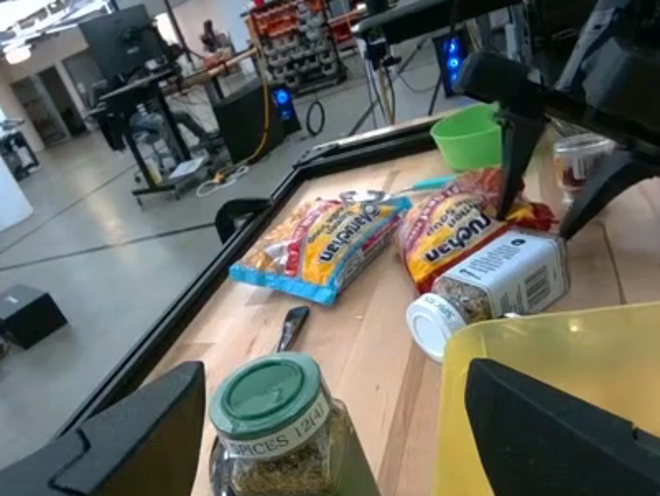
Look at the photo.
1. Picture a shutter sliding up over the image from the bottom. Which gets covered first: the green-lidded spice jar or the packet @ (x=306, y=257)?
the green-lidded spice jar
2. In a camera frame with z pointing forward, is the z-offset from the packet @ (x=306, y=257) to the green-lidded spice jar negative or positive?
negative
3. Towing the packet @ (x=306, y=257) and the green-lidded spice jar away from the lens together, is the green-lidded spice jar the trailing one?
yes
4. Turn the image a quarter turn anticlockwise: which of the green-lidded spice jar or the packet @ (x=306, y=257) is then nearer the right-hand edge?
the green-lidded spice jar
